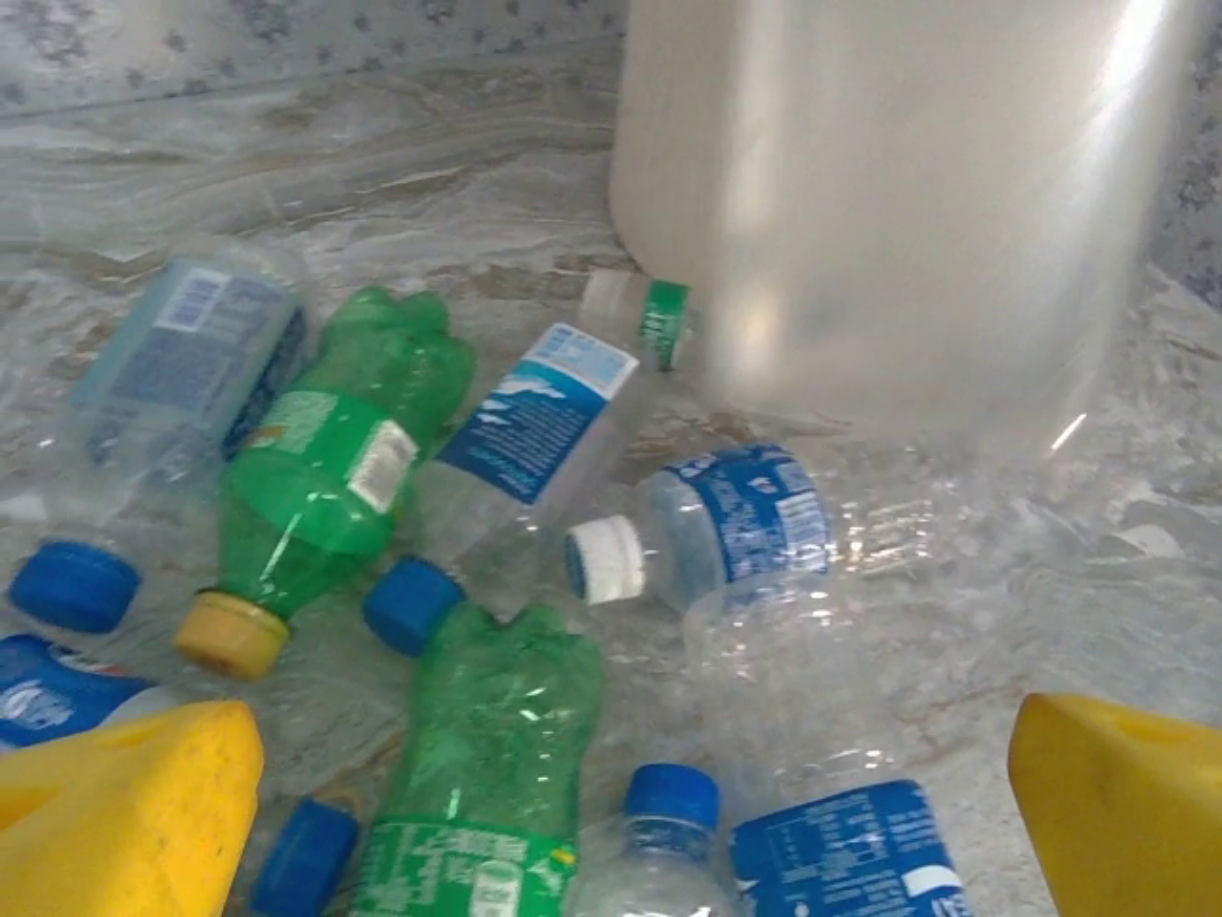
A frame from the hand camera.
Q: Which way should the camera pan to bring the green bottle located at (x=312, y=488) to the centre of the view, left or right?
A: Left
Q: If a marble started at the barcode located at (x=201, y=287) and rolled straight toward the left edge of the photo, would it cross the photo's centre line?
A: No
Q: Is the horizontal gap from the barcode to the left edge bigger than half the image width?
A: No
